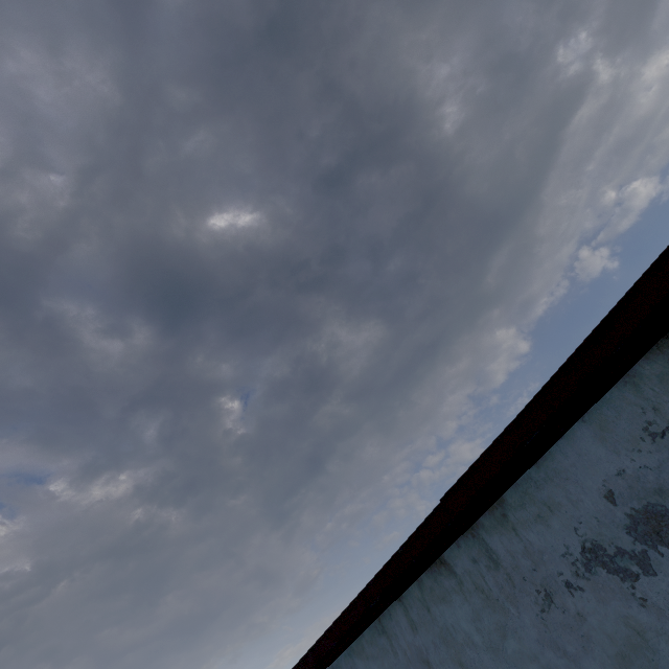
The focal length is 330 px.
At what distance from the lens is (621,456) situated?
6.46 ft

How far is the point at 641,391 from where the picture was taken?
6.29ft

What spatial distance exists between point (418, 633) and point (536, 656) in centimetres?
113

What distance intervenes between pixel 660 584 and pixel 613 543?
0.24 meters

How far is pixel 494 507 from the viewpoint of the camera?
101 inches

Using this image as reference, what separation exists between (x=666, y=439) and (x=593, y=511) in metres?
0.61

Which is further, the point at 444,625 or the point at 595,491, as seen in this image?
the point at 444,625

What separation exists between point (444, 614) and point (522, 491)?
138cm

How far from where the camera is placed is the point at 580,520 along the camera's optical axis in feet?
6.91

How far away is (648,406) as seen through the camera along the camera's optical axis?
1.89m

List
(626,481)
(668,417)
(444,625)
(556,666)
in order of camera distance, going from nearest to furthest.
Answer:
(668,417)
(626,481)
(556,666)
(444,625)

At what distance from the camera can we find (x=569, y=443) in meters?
2.19

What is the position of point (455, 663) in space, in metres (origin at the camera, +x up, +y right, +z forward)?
(-2.68, 0.99, 2.73)

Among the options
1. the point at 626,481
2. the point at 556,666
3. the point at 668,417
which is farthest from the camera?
the point at 556,666

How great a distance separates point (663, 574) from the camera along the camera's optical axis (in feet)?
5.88

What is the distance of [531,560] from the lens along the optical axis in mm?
2322

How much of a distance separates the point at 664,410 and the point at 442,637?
8.33ft

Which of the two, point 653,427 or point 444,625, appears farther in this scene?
point 444,625

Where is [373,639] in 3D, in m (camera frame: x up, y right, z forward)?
(-3.19, 0.41, 3.50)

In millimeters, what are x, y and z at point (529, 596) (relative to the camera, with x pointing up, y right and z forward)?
(-1813, 1350, 2316)

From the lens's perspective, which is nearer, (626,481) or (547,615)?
(626,481)

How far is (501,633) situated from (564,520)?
1061mm

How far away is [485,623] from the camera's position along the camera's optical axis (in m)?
2.55
